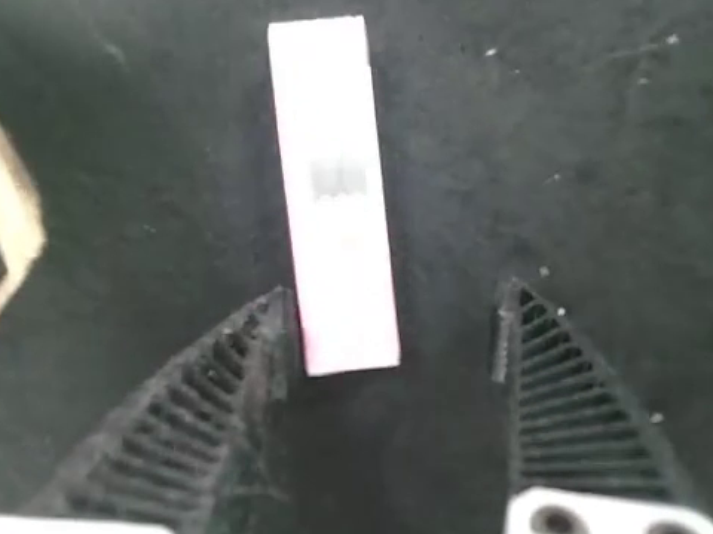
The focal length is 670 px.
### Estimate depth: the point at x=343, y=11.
13.9 centimetres

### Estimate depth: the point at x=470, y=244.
14.5 centimetres

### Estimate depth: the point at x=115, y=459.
9.2 centimetres

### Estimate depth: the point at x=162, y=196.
14.2 centimetres

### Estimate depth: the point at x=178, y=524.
8.4 centimetres

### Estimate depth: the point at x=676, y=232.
14.6 centimetres

